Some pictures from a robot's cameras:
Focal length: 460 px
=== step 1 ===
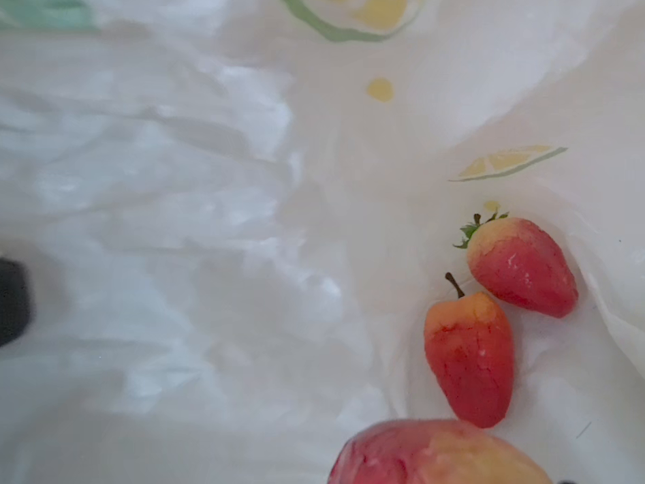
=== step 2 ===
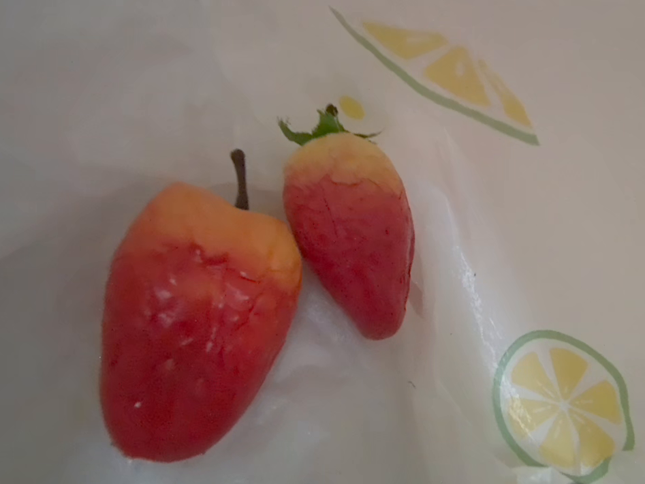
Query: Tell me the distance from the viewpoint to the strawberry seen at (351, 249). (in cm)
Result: 16.7 cm.
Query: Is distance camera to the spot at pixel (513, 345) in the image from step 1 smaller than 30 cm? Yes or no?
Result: Yes.
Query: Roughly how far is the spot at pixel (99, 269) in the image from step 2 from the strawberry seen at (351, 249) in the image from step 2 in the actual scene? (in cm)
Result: 8.1 cm.
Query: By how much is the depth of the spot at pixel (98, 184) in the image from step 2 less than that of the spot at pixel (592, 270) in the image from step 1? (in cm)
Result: 7.8 cm.
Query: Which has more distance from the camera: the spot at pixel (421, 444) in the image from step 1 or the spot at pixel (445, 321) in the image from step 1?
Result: The spot at pixel (445, 321) in the image from step 1.
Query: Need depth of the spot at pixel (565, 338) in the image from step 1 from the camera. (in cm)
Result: 25.4 cm.
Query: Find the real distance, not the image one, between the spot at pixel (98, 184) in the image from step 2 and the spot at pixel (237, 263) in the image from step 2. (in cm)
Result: 7.1 cm.
